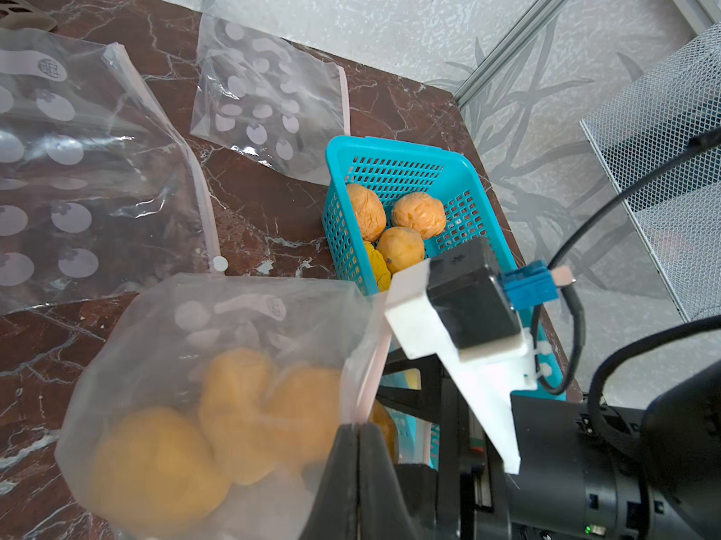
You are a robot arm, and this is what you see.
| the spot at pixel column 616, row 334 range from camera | 23.7 in |
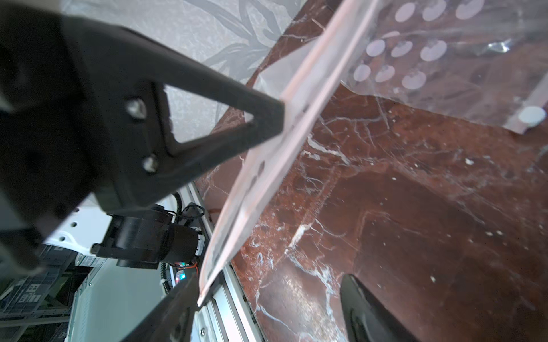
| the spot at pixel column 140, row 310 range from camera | 15.8 in |
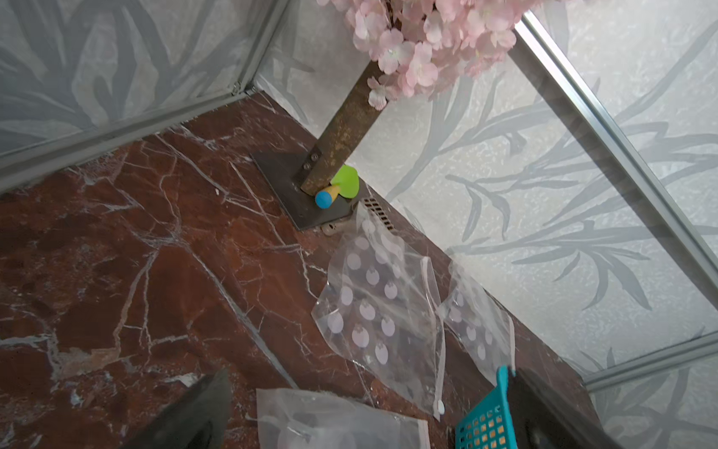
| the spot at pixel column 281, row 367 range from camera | 11.6 in |
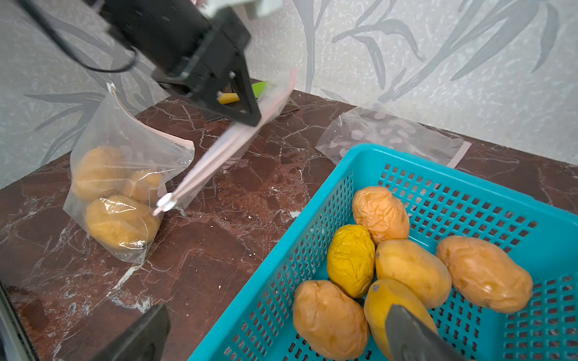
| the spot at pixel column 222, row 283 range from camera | 11.9 in |
